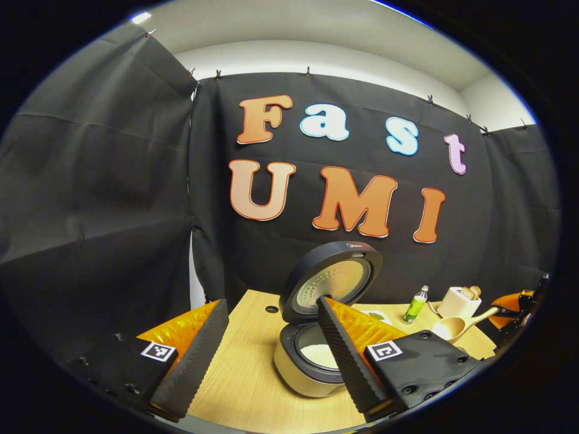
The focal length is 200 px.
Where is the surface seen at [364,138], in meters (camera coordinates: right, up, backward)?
(0.370, 0.427, -0.808)

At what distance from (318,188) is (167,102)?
89.4cm

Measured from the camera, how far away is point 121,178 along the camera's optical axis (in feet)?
1.518

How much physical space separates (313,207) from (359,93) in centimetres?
77.0

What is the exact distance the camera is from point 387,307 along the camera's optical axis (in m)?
0.763

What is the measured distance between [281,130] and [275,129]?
3.0cm

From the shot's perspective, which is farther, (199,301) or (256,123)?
(199,301)

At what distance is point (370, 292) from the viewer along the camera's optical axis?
2.800ft

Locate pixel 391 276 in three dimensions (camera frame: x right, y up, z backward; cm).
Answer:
(52.6, -33.8, -83.5)

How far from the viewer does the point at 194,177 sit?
3.008 feet

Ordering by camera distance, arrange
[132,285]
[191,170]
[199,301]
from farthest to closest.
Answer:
1. [199,301]
2. [191,170]
3. [132,285]

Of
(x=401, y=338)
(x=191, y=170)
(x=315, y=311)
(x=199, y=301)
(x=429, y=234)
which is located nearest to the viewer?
(x=401, y=338)

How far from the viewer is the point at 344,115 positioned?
2.669ft

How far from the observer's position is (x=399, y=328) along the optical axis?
0.571 metres

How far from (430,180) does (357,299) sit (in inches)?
30.88

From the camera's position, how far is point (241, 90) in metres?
0.844

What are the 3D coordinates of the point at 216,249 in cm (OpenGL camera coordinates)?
(-41.0, -20.7, -101.3)

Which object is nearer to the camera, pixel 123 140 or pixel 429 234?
pixel 123 140

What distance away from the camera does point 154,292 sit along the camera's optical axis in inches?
25.24

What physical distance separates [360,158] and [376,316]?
81.4 centimetres

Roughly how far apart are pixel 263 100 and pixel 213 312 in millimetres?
1072

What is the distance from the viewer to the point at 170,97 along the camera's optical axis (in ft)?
2.121
